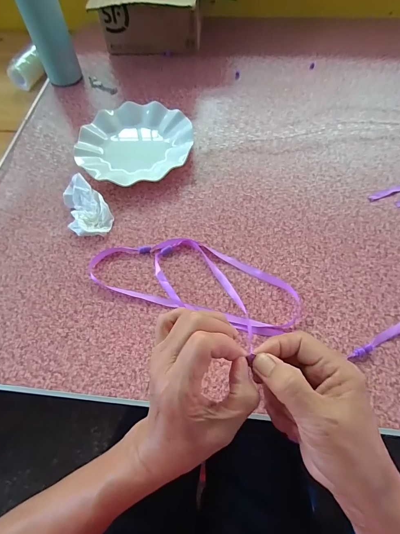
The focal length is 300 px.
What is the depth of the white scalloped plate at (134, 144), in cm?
49.1
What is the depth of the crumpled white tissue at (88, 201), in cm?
43.1
